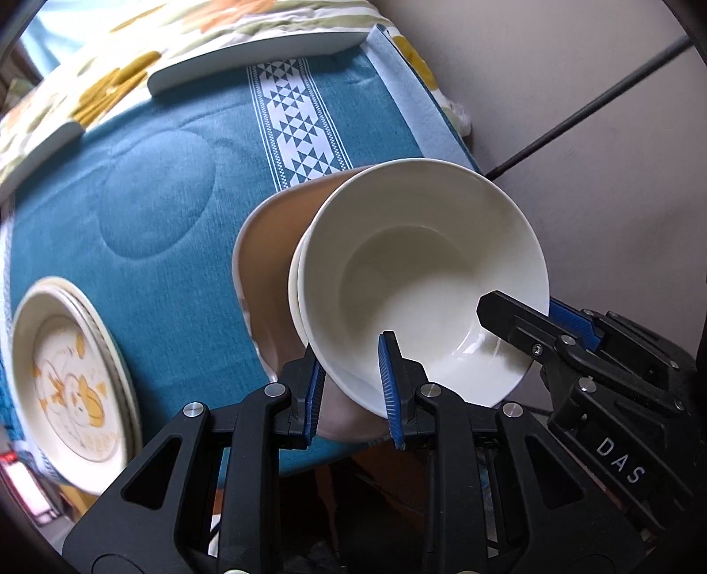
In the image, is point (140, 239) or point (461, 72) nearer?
point (140, 239)

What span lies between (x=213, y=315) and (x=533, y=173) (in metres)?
0.68

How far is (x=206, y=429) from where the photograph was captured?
5.8cm

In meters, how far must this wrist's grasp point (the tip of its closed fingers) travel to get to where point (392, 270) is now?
0.04

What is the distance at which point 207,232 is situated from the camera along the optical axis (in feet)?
0.61

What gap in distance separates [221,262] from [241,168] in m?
0.08

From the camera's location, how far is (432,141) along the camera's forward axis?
0.708 ft

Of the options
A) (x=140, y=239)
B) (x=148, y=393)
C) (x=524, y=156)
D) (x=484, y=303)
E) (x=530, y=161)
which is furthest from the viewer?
(x=530, y=161)

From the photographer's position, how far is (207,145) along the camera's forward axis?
0.650ft

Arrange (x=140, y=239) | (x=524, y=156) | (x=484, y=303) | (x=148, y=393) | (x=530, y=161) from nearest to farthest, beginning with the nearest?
1. (x=484, y=303)
2. (x=148, y=393)
3. (x=140, y=239)
4. (x=524, y=156)
5. (x=530, y=161)

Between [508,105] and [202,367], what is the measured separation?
74.2 cm

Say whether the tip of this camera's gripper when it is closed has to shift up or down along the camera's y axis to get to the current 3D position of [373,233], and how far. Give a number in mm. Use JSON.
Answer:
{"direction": "up", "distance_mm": 54}

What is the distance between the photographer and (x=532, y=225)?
22.48 inches

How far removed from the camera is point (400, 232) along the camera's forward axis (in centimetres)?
13.5

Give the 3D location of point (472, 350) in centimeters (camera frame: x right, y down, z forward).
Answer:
(6.0, 3.9, 12.4)

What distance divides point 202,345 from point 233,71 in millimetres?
276

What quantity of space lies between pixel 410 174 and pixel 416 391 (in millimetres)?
86

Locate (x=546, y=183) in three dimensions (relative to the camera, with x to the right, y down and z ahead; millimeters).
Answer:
(442, -203, 488)

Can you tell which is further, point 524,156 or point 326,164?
point 524,156

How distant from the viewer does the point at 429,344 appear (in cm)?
13.3

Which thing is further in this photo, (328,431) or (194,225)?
(194,225)

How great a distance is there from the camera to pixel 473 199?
11.6 cm

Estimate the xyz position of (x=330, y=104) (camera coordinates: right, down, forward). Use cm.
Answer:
(-2.2, -16.5, 23.2)

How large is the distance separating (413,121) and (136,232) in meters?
0.27

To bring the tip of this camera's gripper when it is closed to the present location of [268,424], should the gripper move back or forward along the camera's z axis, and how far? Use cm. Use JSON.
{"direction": "back", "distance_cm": 6.9}

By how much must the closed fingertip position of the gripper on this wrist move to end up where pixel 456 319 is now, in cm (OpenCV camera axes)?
(5.4, -1.0, 0.4)

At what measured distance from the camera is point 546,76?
347 millimetres
